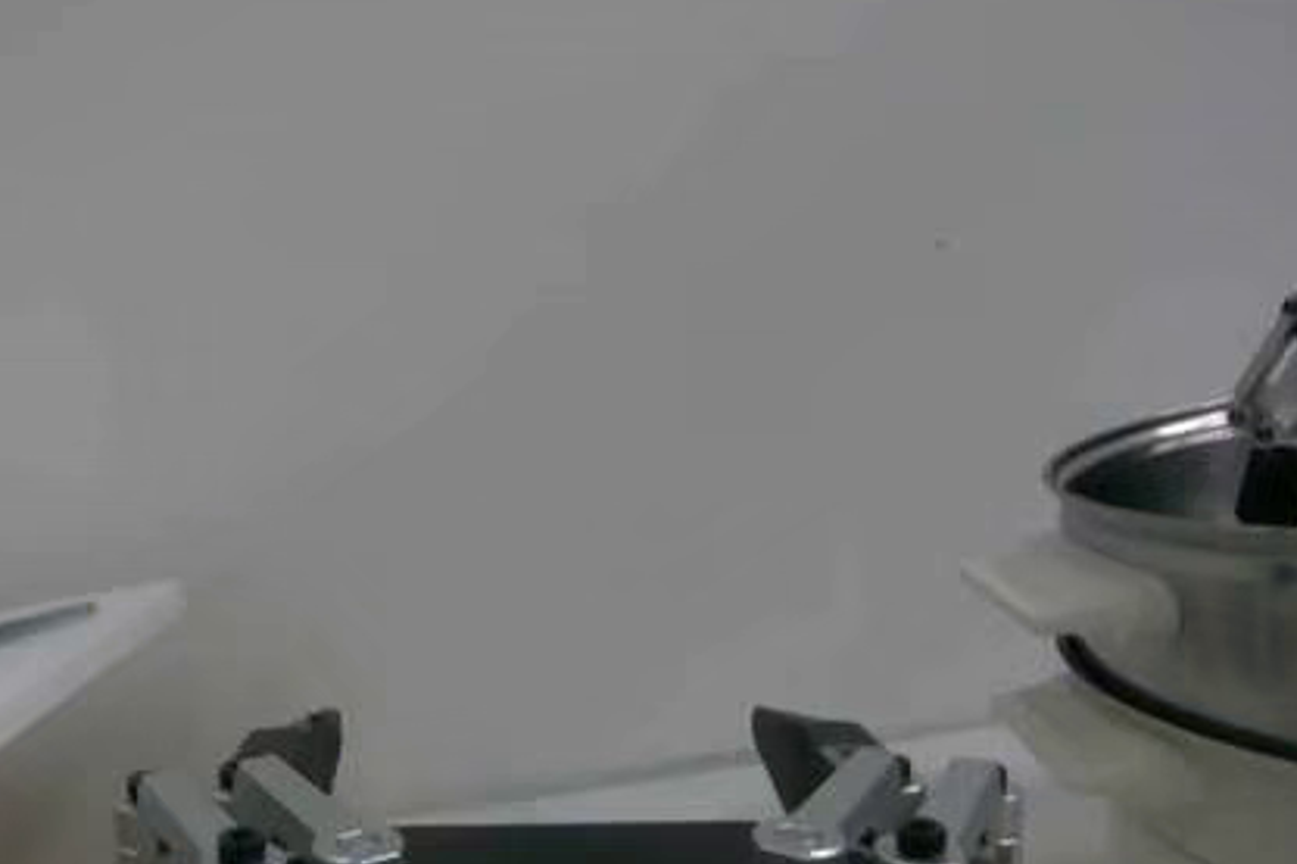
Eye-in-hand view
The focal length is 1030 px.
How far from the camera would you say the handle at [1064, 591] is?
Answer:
35.4 centimetres
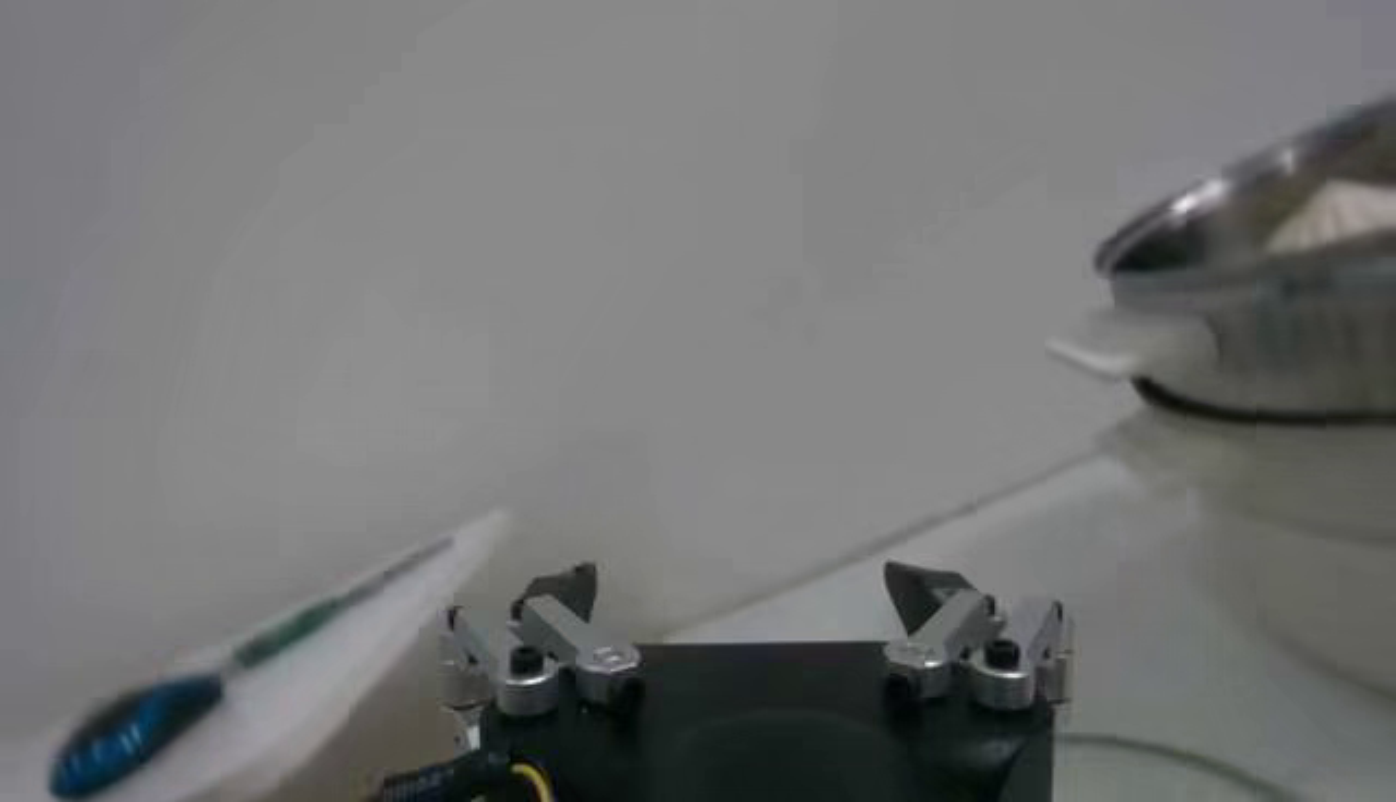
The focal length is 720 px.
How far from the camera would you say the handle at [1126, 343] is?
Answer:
32.4 centimetres
